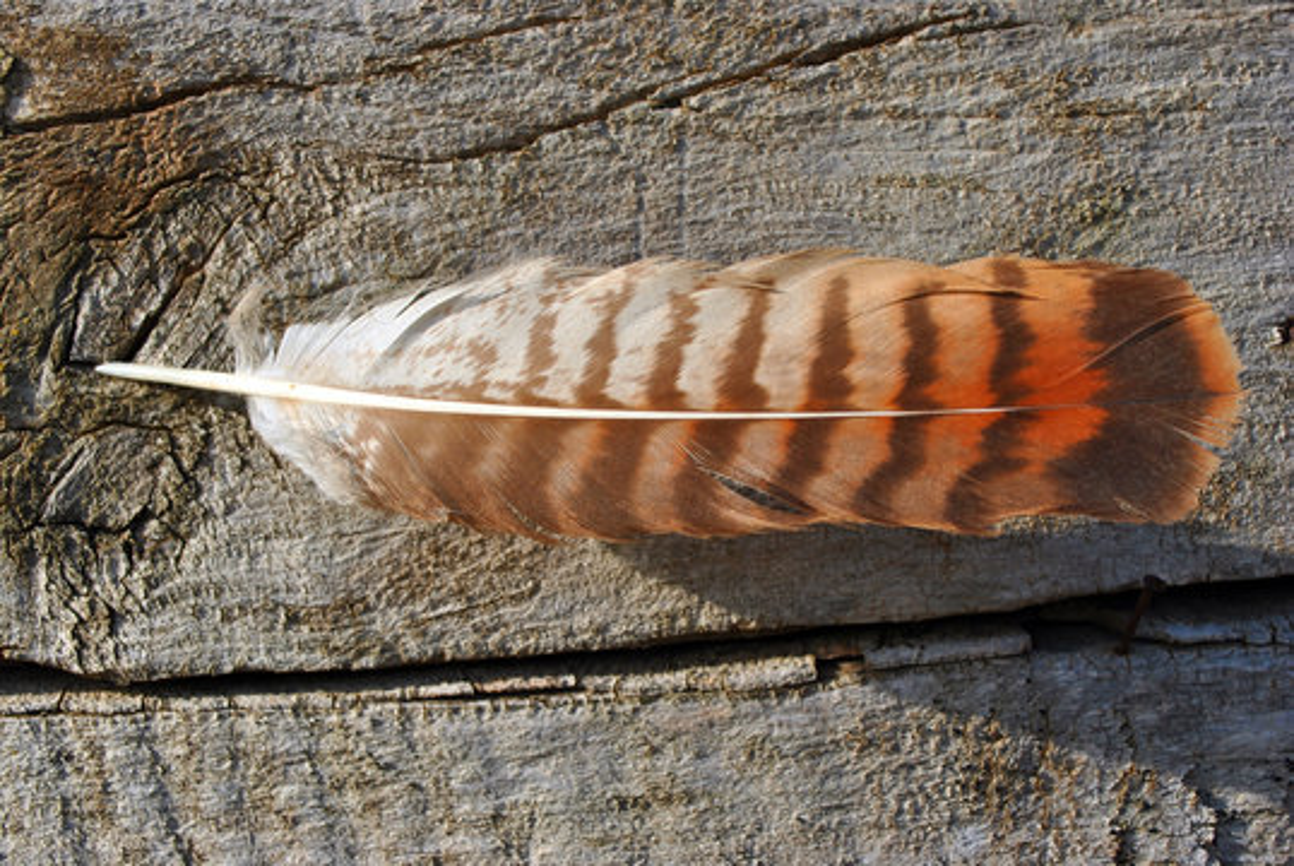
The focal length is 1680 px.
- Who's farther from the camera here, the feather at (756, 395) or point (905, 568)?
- point (905, 568)
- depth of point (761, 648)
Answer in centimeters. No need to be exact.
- 26 cm
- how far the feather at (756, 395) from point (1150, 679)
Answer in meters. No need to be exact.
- 0.09 m
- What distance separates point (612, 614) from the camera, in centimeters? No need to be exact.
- 26 cm
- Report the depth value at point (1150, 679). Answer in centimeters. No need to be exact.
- 26 cm
